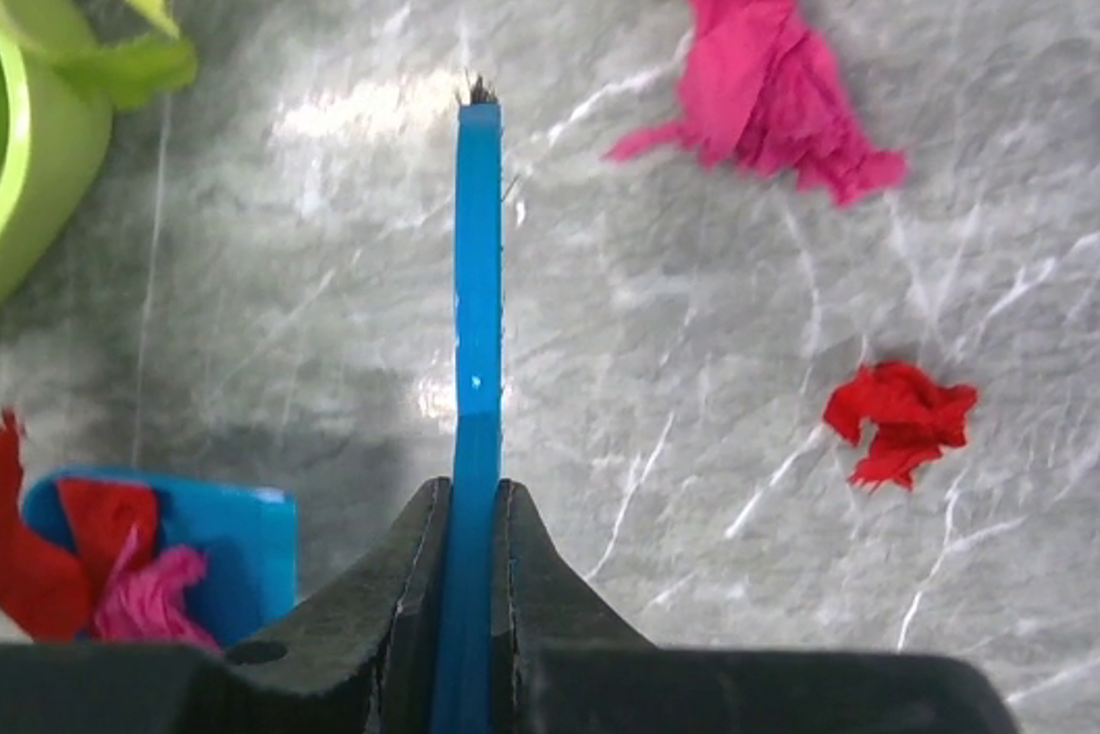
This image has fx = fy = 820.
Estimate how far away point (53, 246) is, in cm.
36.9
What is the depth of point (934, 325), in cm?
29.5
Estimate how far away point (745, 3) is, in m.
0.262
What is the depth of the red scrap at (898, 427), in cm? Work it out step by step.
Actual size ≈ 4.9 cm
Endpoints: (827, 409), (964, 445)
Apparent size = √((964 − 827)² + (445 − 409)²) = 142 px
Depth = focal length × actual size ÷ apparent size = 820 × 4.9 ÷ 142 = 28.3 cm
